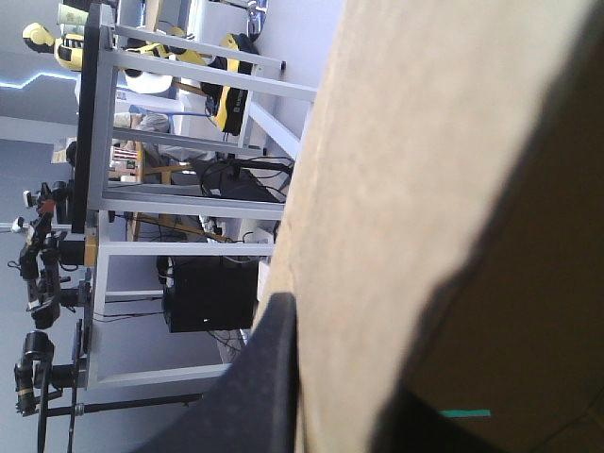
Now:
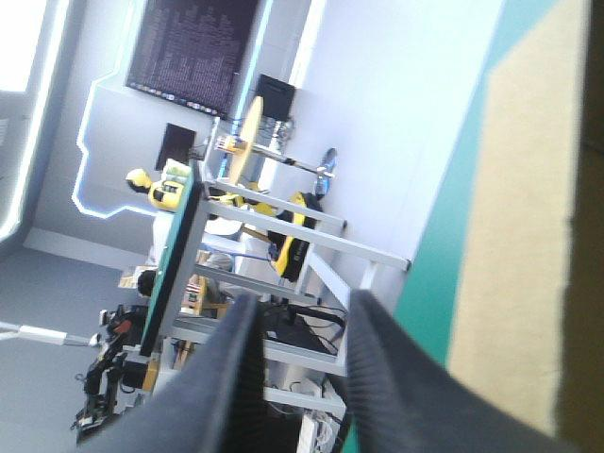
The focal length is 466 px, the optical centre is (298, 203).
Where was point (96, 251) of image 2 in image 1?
[20, 126]
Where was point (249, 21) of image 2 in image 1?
out of view
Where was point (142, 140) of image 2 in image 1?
out of view
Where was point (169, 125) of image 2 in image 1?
out of view
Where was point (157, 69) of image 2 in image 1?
out of view
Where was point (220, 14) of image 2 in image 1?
out of view
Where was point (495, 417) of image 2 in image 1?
on the gripper
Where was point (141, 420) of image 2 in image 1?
on the gripper
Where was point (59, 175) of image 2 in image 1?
out of view
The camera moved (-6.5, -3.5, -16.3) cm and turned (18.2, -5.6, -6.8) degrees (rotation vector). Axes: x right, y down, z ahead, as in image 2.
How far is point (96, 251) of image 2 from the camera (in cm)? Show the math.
In image 1: (20, 126)
Lens distortion: small
Corrected for the turn = (20, 126) rotated by (-18.2, 5.6, 6.8) degrees = (83, 247)
Parallax in x = 83 - 96 = -13 px
Pixels from centre = 83 - 298 = -215 px
Depth = (focal length · move right - pixels from centre · move ahead) / parallax = (466 · (-6.5) - (-215) · (-16.3)) / (-13) = (-3029 - 3504.5) / (-13) = -6533.5 / (-13) = 502.6 cm
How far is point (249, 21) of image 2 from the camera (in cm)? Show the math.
In image 1: out of view, so can't triangulate
Depth ≈ 502.8 cm
